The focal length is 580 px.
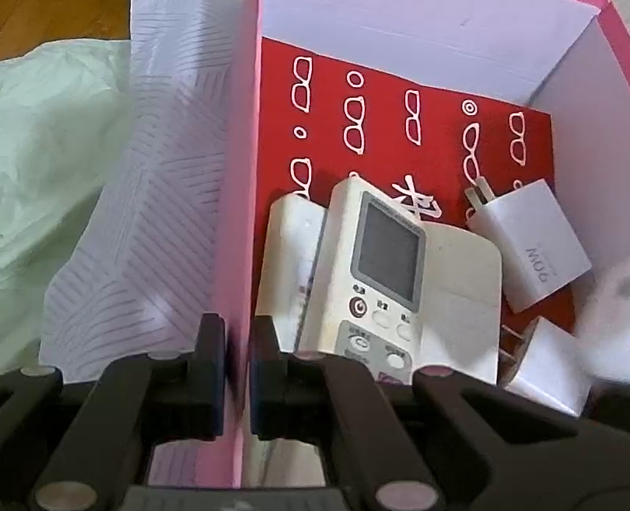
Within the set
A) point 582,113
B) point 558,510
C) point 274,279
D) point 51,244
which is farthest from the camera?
point 51,244

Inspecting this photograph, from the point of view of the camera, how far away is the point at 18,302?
54.7 cm

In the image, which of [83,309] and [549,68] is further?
[549,68]

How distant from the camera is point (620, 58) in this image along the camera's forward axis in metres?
0.277

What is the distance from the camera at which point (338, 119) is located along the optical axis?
0.293m

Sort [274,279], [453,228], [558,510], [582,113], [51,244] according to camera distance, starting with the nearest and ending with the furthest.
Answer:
1. [558,510]
2. [274,279]
3. [453,228]
4. [582,113]
5. [51,244]

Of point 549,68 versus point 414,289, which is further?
point 549,68

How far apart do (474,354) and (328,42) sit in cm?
18.3

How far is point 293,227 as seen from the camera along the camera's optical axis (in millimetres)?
229

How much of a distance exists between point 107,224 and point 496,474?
243 mm

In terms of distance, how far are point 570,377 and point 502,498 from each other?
222mm

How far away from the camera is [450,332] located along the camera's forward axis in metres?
0.240

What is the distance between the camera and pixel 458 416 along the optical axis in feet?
0.277

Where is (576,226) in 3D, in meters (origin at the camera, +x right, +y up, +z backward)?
(0.151, 0.014, -0.311)

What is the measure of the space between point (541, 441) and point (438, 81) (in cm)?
29.0

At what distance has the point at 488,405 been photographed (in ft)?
0.296

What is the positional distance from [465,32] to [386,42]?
0.153 ft

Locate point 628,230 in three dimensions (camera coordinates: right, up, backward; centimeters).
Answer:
(16.4, 0.9, -27.1)

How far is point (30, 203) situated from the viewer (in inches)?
23.15

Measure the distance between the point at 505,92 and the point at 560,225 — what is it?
0.104 metres

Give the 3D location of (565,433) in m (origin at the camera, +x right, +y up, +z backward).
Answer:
(0.036, -0.025, -0.074)

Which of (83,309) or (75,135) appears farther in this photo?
(75,135)

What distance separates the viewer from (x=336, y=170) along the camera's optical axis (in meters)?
0.281
